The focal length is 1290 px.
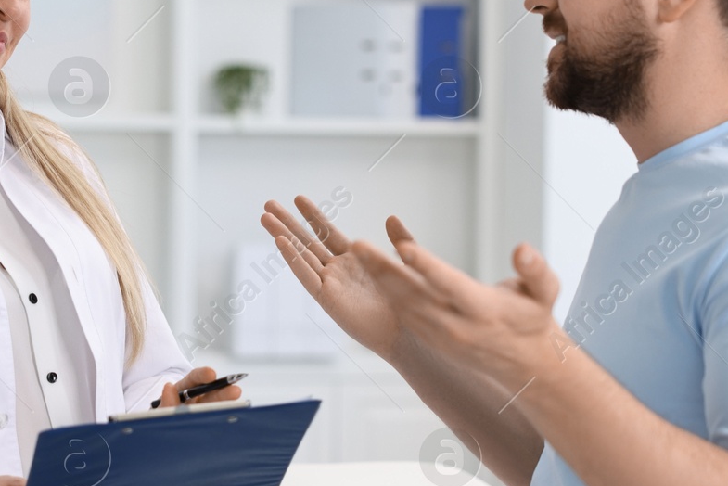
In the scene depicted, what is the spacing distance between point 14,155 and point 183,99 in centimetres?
203

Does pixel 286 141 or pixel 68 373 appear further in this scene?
pixel 286 141

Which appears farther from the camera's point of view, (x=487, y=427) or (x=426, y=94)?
(x=426, y=94)

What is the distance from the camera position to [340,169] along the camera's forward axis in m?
3.86

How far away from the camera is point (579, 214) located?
11.4 ft

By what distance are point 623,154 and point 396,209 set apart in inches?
29.5

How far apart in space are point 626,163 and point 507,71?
1.76ft

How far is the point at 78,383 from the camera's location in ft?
4.77

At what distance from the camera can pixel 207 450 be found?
1.18 meters

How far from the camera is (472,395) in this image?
4.64 ft

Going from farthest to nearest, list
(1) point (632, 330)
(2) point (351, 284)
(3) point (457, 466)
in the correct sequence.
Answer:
(3) point (457, 466) > (2) point (351, 284) > (1) point (632, 330)

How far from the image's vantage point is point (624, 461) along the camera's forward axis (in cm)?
97

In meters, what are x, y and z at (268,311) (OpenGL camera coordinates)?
(-0.27, -0.19, -3.61)

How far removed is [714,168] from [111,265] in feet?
2.41

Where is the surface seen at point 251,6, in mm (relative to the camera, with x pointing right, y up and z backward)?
(-329, 694, -3792)

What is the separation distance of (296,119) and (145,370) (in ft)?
7.06

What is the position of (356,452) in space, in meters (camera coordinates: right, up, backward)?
(-0.02, -0.59, -3.64)

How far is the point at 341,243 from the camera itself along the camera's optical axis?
1.45 metres

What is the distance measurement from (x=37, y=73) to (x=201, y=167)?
546mm

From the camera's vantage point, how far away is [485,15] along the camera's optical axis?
3.80 metres

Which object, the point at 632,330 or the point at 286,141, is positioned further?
the point at 286,141

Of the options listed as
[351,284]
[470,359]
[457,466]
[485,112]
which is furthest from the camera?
[485,112]

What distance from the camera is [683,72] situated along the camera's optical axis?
125cm
